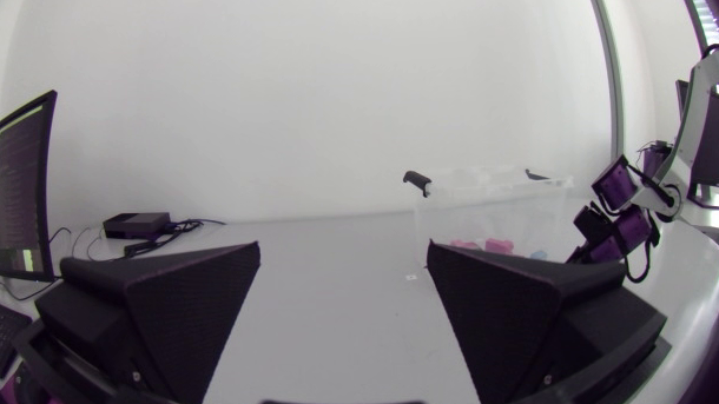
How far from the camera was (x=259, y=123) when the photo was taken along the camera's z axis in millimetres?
714

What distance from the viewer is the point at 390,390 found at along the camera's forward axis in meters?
0.231

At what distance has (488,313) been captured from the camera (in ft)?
0.220

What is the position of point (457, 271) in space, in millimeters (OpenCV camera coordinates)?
(34, 24, 85)

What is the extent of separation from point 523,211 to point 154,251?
0.813 meters

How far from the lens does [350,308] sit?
0.382 metres

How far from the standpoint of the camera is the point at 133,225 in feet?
1.920

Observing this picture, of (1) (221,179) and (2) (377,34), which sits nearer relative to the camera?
(2) (377,34)

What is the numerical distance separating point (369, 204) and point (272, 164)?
31.6cm

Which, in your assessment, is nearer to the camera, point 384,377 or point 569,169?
point 384,377

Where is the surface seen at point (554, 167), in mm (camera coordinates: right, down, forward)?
(816, -122, 892)

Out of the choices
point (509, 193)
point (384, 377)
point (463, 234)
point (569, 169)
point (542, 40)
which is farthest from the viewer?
point (569, 169)

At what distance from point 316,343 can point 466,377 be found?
0.618ft

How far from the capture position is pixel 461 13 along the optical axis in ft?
2.271

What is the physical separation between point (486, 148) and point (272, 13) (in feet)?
2.683

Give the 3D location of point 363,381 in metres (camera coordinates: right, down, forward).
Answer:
(0.008, 0.197, 0.246)

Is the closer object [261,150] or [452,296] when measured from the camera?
[452,296]

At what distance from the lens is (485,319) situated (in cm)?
6.8

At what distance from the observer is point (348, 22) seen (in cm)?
66.7

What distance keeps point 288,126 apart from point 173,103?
398mm

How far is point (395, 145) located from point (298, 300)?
21.42 inches

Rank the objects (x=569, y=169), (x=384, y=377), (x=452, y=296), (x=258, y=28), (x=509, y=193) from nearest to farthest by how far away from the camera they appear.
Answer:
(x=452, y=296)
(x=384, y=377)
(x=509, y=193)
(x=258, y=28)
(x=569, y=169)

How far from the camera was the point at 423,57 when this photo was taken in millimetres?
722
